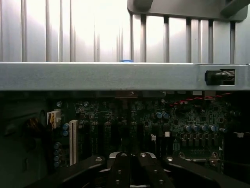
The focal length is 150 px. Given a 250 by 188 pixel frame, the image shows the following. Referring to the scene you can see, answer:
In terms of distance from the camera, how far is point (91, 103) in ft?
0.788

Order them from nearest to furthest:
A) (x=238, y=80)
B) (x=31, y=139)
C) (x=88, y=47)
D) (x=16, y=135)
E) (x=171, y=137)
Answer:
(x=238, y=80) → (x=16, y=135) → (x=31, y=139) → (x=171, y=137) → (x=88, y=47)

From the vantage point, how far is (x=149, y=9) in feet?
0.840

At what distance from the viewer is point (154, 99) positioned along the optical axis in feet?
0.800

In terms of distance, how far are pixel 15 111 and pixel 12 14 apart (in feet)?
0.604

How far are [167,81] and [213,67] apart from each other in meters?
0.031

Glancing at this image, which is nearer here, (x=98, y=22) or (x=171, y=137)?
(x=171, y=137)

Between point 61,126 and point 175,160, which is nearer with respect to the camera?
point 175,160

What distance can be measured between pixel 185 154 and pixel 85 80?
223mm

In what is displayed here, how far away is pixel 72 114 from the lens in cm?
23.8

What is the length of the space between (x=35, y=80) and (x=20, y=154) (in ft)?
0.422

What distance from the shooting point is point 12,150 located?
157mm

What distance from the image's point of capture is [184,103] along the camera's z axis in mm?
241

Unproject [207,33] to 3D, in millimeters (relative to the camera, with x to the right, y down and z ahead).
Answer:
(146, -109, 267)

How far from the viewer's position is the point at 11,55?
248mm

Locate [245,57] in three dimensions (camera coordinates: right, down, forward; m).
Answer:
(0.215, -0.069, 0.270)

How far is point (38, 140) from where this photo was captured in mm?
202

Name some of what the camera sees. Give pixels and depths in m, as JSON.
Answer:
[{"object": "motherboard", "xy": [156, 121], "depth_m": 0.244}]
